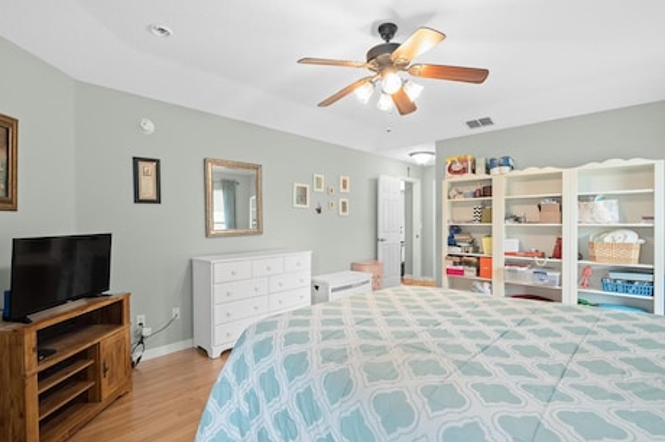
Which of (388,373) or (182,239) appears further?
(182,239)

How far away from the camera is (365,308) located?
2012 mm

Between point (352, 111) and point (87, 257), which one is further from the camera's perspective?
point (352, 111)

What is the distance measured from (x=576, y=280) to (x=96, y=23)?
453 centimetres

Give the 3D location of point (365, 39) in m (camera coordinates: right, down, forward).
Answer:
(0.23, -1.25, 2.30)

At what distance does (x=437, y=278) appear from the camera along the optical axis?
440 centimetres

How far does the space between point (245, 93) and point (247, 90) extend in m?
0.06

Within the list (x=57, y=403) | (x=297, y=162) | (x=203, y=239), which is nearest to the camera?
(x=57, y=403)

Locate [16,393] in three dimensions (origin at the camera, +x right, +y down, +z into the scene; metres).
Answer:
(-1.58, 0.87, 1.72)

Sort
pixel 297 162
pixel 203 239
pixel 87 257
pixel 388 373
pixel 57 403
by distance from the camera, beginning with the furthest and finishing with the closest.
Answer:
pixel 297 162
pixel 203 239
pixel 87 257
pixel 57 403
pixel 388 373

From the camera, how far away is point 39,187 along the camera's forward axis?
242 centimetres

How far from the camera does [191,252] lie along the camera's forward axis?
3.39 metres

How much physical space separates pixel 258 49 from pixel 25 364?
239 cm

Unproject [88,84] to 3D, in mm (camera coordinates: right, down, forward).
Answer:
(-1985, -1120, 2796)

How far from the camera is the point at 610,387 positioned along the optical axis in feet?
3.49

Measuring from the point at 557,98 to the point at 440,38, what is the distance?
7.70 ft

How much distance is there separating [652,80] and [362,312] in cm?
323

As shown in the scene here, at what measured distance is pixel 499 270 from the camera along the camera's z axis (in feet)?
12.0

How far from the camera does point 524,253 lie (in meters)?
3.63

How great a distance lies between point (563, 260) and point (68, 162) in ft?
14.9

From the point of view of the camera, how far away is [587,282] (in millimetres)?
3298

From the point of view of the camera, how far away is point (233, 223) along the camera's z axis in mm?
3734

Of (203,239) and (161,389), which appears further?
(203,239)
